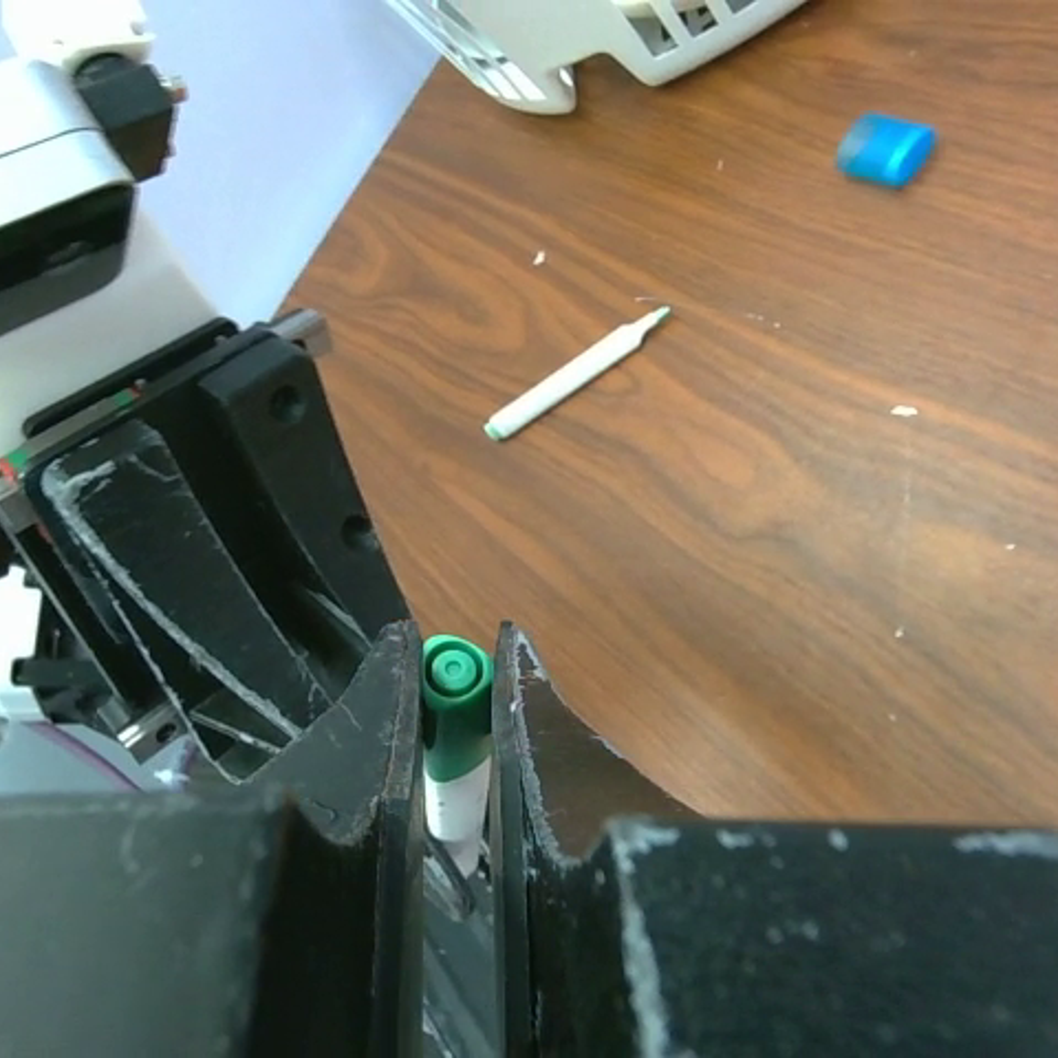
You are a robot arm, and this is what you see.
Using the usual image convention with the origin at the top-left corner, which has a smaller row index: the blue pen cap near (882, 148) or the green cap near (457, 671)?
the blue pen cap
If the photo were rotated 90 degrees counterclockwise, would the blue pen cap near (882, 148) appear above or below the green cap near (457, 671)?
above
